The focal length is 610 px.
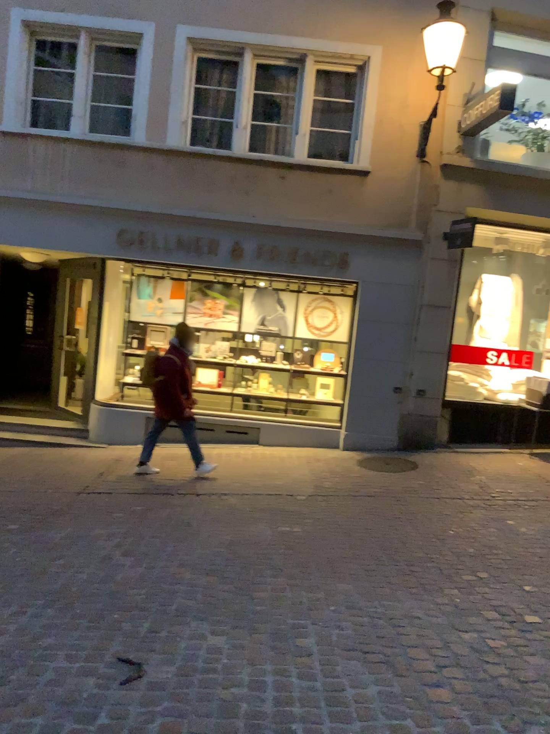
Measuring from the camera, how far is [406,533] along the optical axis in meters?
4.72

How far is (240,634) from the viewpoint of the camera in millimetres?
2975

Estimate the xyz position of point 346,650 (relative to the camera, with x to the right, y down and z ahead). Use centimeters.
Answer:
(34, 136, 283)

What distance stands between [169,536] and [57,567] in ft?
3.00

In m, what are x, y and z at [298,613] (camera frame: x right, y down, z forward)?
(0.13, 1.35, 3.23)

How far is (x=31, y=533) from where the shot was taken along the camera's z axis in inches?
179

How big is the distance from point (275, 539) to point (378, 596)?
1.20 meters

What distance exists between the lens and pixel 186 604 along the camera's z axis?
3.30 metres

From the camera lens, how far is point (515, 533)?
4781 millimetres

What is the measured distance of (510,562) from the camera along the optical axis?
412 centimetres

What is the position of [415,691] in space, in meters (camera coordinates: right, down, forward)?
(0.59, 1.37, 2.52)

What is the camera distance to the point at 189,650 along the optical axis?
9.16ft

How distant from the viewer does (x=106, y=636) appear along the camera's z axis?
2.91m

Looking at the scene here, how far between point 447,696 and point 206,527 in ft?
8.60

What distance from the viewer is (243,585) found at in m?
3.63
